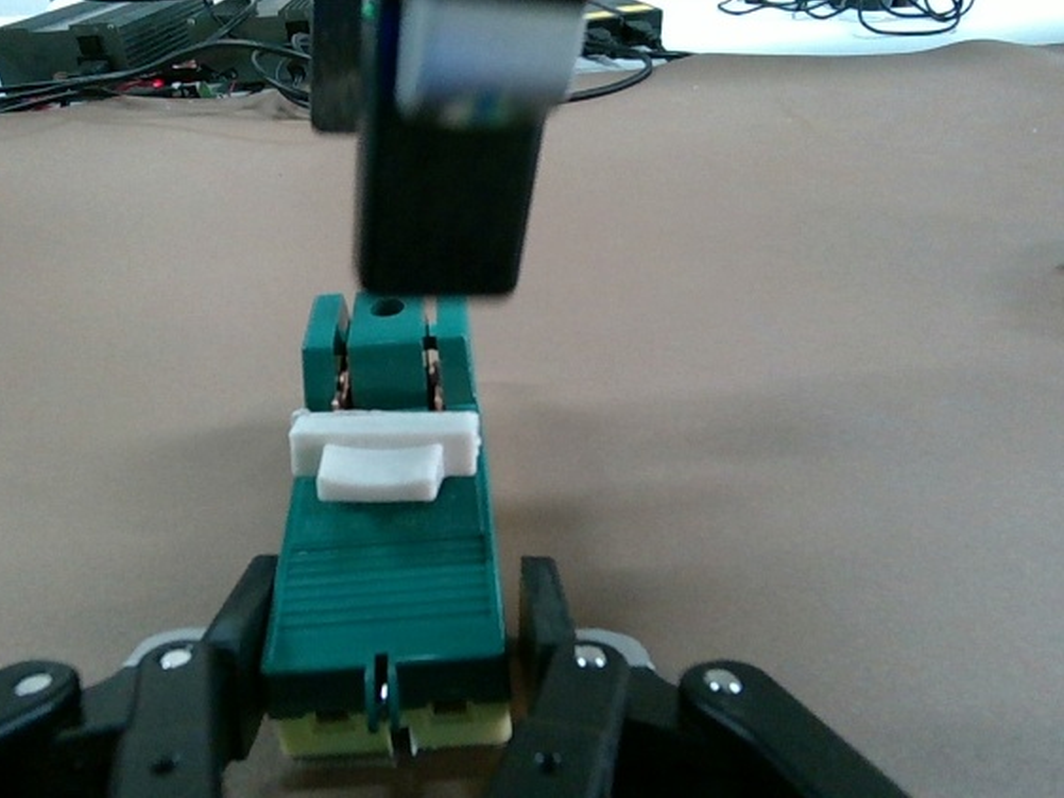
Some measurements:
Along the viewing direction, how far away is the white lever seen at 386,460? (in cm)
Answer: Roughly 14.5 cm from the viewpoint.
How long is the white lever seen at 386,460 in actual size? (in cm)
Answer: I'd say 3.8 cm.
